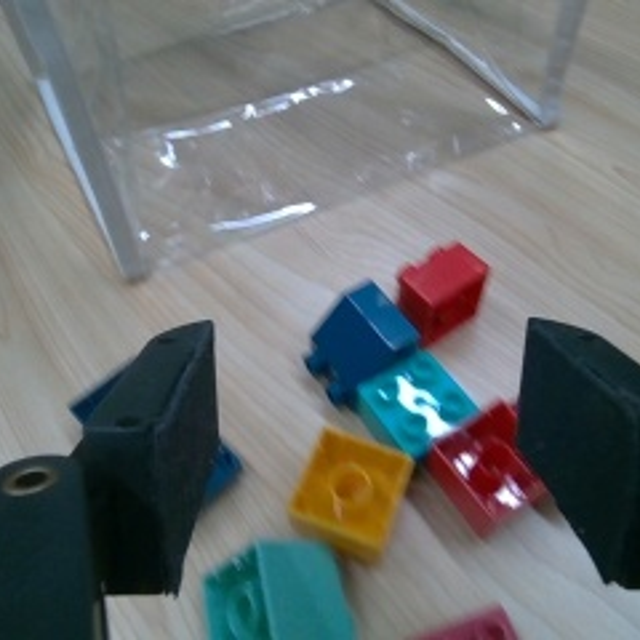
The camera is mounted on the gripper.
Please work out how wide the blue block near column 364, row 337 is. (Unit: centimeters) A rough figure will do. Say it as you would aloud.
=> Three centimetres
